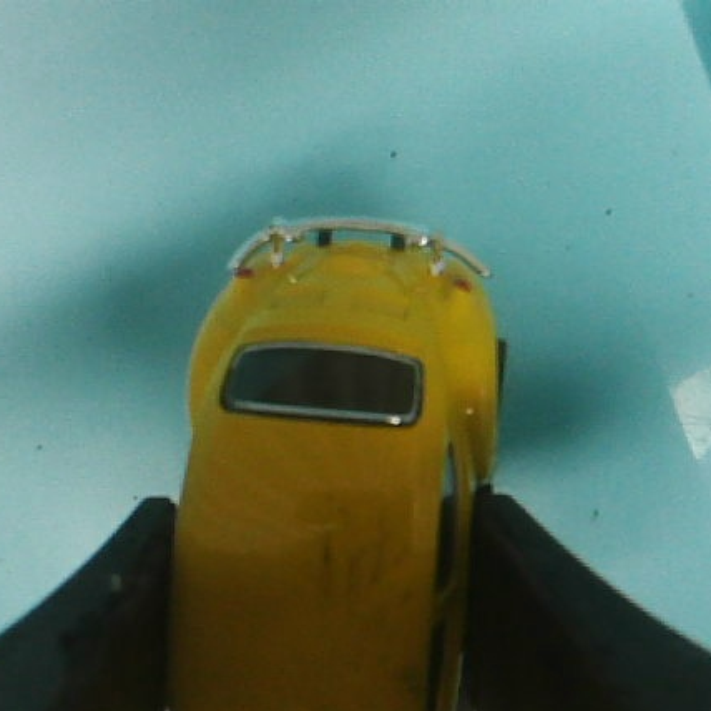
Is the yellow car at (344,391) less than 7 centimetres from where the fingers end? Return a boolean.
true

